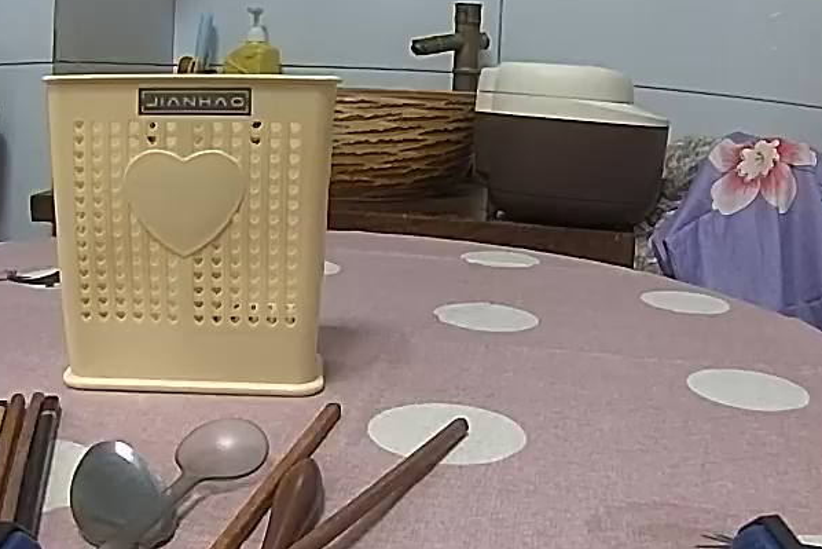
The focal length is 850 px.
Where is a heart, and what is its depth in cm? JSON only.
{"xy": [186, 200], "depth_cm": 38.6}
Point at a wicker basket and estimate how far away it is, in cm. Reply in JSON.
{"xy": [399, 143], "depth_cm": 105.3}
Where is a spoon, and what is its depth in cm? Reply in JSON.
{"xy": [109, 491], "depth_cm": 27.6}
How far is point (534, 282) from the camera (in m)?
0.677
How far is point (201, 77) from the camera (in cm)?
37.2
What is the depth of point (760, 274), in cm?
87.3
